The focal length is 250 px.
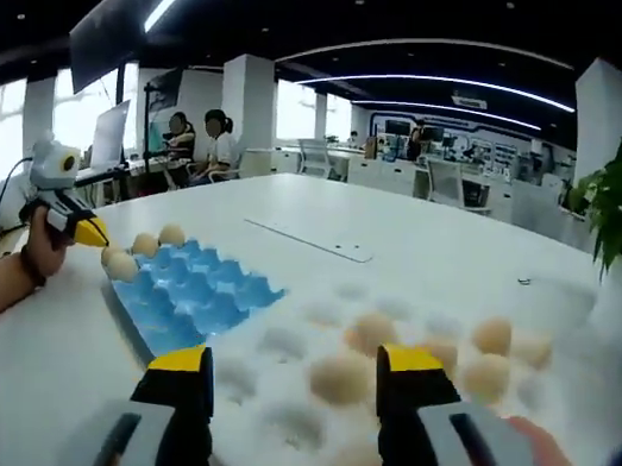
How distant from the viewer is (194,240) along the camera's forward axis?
0.337 meters

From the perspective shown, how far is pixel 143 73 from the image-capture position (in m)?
3.068

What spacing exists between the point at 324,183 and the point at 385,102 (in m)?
6.033

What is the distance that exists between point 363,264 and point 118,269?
333 millimetres

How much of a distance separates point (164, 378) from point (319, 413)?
94mm

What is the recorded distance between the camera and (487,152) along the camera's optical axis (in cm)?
484.4

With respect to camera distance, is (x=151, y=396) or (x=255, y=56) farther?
(x=255, y=56)

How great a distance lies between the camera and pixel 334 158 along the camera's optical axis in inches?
118.64

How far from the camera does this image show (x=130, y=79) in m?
2.897

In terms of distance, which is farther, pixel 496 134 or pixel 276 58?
pixel 496 134

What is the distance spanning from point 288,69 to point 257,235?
17.418 ft

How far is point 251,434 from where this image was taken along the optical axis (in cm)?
10.4

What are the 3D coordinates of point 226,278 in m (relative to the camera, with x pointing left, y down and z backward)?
(0.096, 0.053, -0.273)

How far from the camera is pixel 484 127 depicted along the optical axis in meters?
4.836

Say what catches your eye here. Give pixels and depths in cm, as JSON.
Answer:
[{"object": "white tray", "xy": [302, 348], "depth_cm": 17.4}]

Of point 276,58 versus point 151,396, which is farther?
point 276,58

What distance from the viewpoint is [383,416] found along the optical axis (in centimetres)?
6.9

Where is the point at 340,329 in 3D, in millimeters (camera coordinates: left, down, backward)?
(-25, 80, -197)
